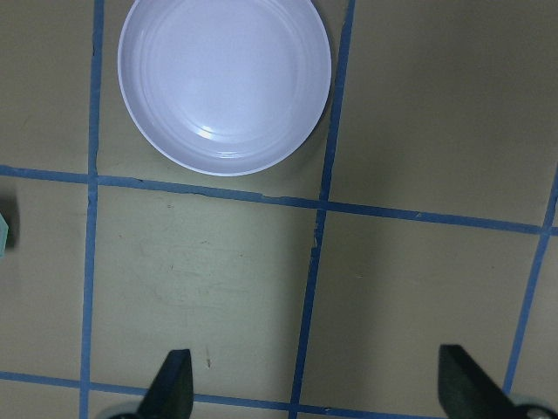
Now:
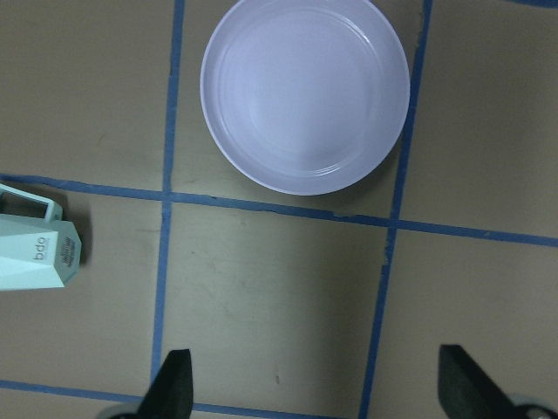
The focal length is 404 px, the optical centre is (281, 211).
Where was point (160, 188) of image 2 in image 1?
[86, 171]
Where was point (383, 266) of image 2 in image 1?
[313, 248]
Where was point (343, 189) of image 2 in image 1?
[271, 171]
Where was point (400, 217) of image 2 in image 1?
[330, 199]
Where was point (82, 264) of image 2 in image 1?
[9, 248]
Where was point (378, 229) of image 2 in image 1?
[308, 210]
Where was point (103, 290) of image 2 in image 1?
[31, 274]
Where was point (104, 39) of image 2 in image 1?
[25, 21]
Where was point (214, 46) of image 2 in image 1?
[132, 25]
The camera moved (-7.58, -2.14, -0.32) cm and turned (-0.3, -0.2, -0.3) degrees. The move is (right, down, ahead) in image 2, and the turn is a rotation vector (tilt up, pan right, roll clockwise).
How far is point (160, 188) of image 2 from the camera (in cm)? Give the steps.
Match in image 1: (86, 171)
Lens distortion: small
With the camera's turn undone = (86, 171) rotated by (0.3, 0.2, 0.3) degrees = (88, 168)
Parallax in x = 88 − 160 = -72 px
Pixels from centre = 88 − 281 = -193 px
Depth = (focal length × move right − pixels from centre × move ahead) ÷ parallax = (404 × (-7.58) − (-193) × (-0.32)) ÷ (-72) = (-3062.32 − 61.76) ÷ (-72) = -3124.08 ÷ (-72) = 43.4 cm
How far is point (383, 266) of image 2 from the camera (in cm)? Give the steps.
Match in image 1: (313, 248)
Lens distortion: small
With the camera's turn undone = (313, 248) rotated by (0.3, 0.2, 0.3) degrees = (314, 246)
Parallax in x = 314 − 383 = -69 px
Pixels from centre = 314 − 281 = 33 px
Depth = (focal length × move right − pixels from centre × move ahead) ÷ parallax = (404 × (-7.58) − 33 × (-0.32)) ÷ (-69) = (-3062.32 − (-10.56)) ÷ (-69) = -3051.76 ÷ (-69) = 44.2 cm
